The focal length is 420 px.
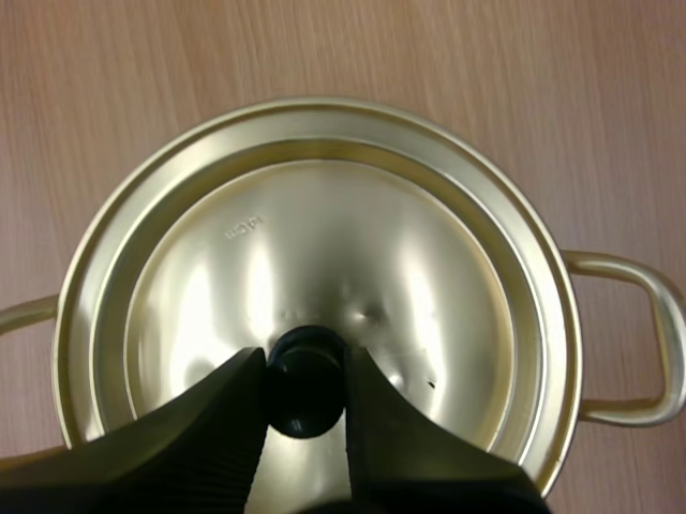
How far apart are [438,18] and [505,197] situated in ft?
0.396

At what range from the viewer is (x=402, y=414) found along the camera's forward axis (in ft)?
0.251

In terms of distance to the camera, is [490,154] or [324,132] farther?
[490,154]

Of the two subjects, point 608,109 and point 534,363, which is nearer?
point 534,363

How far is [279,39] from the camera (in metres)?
0.204

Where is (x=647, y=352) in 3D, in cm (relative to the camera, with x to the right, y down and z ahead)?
(14.6, 4.8, 20.3)

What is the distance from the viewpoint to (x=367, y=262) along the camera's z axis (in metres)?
0.149

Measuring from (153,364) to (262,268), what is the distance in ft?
0.173

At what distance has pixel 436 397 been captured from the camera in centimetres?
14.8

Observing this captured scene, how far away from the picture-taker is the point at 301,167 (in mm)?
149

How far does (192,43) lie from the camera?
20.4 centimetres

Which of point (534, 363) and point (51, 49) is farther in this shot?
point (51, 49)

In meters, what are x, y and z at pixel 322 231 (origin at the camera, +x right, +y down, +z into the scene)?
(-0.010, -0.009, 0.150)

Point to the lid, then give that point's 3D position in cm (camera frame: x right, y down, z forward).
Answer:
[354,246], at (0.1, -0.3, 14.9)

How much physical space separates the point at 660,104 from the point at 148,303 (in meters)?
0.249

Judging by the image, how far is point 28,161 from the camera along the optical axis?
0.206 metres

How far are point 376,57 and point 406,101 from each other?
26 millimetres

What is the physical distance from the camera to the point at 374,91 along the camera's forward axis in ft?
0.669
